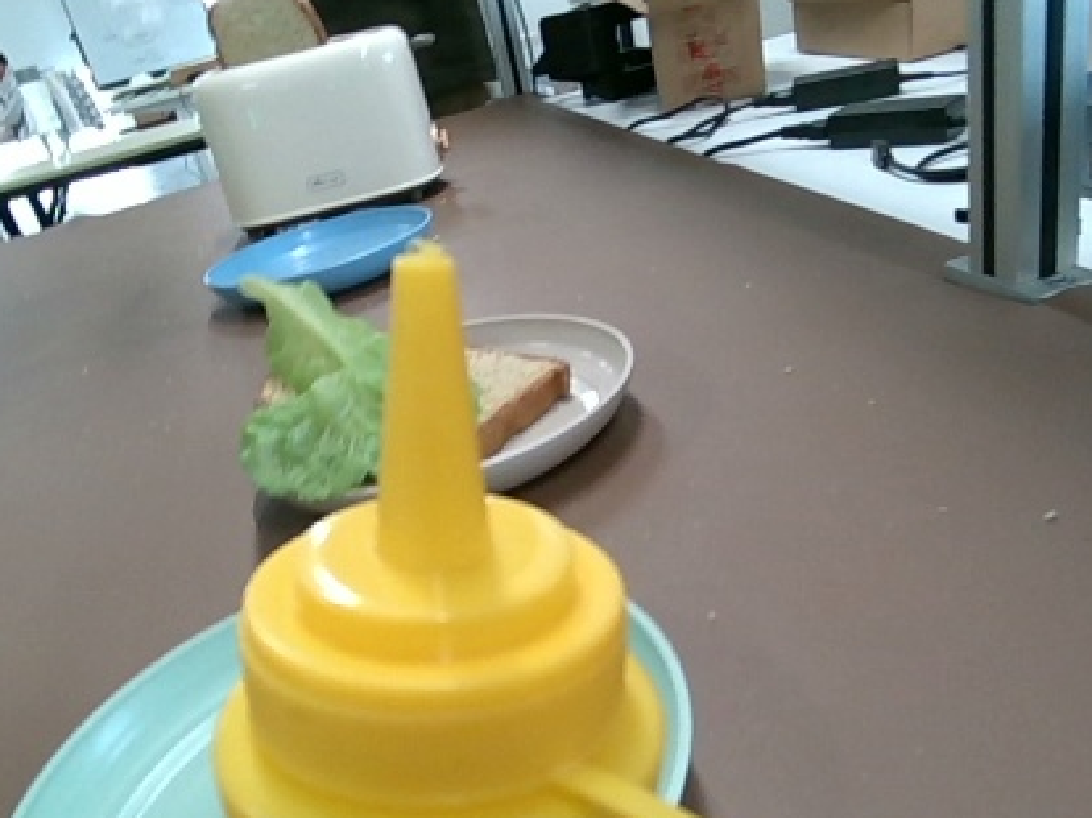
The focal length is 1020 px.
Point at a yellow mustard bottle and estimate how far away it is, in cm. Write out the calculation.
Position in the image: (439, 663)
Edges: (244, 673), (658, 754)
Apparent size = √((658 − 244)² + (754 − 673)²) = 422 px
True size ≈ 3.7 cm
Depth = focal length × true size / apparent size = 1020 × 3.7 / 422 = 8.9 cm
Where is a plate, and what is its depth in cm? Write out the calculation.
Position in the image: (341, 254)
Edges: (211, 287), (423, 231)
Apparent size = √((423 − 211)² + (287 − 231)²) = 219 px
True size ≈ 17.7 cm
Depth = focal length × true size / apparent size = 1020 × 17.7 / 219 = 82.4 cm
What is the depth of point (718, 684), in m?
0.319
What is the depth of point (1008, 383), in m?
0.448
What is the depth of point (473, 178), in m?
1.107
